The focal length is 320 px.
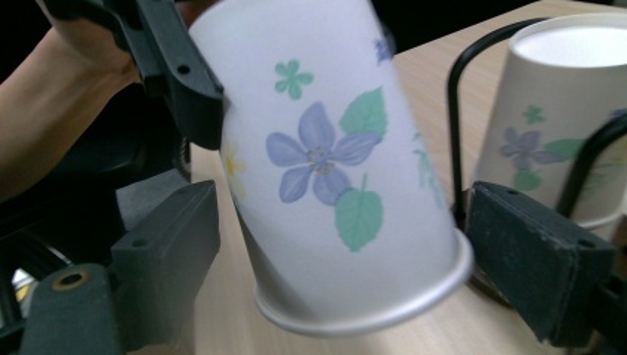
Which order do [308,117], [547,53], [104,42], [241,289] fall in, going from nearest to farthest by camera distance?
[308,117]
[547,53]
[104,42]
[241,289]

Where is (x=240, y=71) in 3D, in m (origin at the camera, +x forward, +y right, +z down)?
(0.069, -0.016, -0.023)

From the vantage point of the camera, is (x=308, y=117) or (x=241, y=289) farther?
(x=241, y=289)

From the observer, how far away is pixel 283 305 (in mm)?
82

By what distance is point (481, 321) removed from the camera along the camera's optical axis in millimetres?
184

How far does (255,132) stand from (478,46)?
144 mm

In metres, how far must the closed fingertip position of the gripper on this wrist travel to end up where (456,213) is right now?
0.147

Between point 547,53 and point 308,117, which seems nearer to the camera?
point 308,117

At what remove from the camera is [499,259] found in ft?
0.263

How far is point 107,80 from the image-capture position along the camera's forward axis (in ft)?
0.689

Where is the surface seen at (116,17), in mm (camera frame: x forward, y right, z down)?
(82, -51, -41)

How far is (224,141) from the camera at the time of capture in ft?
0.255

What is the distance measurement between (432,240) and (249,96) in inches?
2.05

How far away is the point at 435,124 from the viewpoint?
336 millimetres

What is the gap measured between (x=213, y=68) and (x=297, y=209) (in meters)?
0.037

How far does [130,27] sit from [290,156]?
0.056m

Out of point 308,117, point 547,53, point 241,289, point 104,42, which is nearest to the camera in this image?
point 308,117

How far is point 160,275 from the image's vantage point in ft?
0.199

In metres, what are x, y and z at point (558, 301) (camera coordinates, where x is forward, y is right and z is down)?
(0.062, 0.048, 0.024)

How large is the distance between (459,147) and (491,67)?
272 millimetres

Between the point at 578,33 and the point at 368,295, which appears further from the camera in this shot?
the point at 578,33

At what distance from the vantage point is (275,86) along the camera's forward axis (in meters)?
0.068

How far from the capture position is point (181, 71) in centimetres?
7.0

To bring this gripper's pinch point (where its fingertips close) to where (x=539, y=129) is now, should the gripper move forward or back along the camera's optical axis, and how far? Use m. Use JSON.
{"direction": "forward", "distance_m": 0.023}

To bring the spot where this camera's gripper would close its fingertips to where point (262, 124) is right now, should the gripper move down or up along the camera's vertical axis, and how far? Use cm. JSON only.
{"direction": "up", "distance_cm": 1.8}

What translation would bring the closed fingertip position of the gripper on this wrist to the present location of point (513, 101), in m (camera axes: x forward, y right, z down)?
(0.029, 0.080, -0.040)
